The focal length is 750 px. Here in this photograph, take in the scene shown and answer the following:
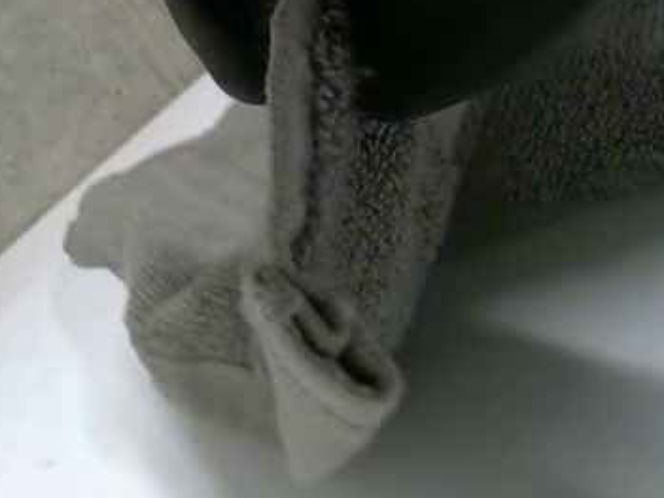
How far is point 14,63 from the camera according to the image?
1.887ft

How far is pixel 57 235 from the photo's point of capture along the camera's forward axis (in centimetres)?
53.5

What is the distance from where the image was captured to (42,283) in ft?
1.522

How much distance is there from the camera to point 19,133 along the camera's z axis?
0.587 m

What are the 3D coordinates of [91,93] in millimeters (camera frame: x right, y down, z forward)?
(-206, -132, 612)

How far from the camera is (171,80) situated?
64.5 cm

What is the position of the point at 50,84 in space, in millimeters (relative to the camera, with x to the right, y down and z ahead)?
(-236, -137, 593)

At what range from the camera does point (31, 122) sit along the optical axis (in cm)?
59.0

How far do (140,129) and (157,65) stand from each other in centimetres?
6.0

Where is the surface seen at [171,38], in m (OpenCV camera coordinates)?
(-0.143, -0.188, 0.640)

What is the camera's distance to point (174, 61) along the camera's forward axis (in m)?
0.645

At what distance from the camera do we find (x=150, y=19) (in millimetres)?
628

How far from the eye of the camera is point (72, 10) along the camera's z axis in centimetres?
59.2
